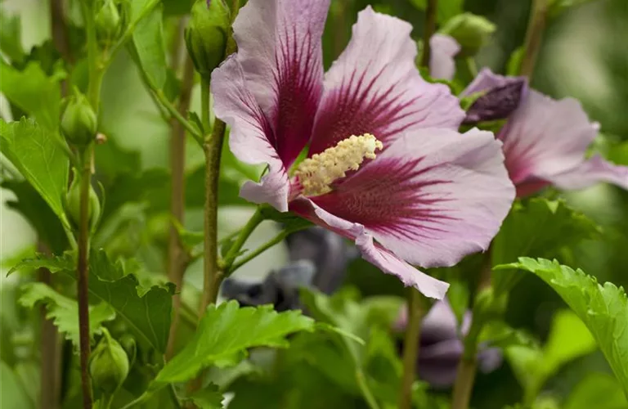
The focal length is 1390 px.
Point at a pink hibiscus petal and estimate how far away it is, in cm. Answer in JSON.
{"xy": [428, 195], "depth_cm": 43.5}
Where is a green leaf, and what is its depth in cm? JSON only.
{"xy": [118, 294], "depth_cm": 42.3}
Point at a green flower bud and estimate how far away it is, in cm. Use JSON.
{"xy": [108, 364], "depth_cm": 41.0}
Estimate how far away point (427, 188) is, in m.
0.436
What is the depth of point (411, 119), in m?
0.448
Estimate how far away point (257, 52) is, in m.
0.405
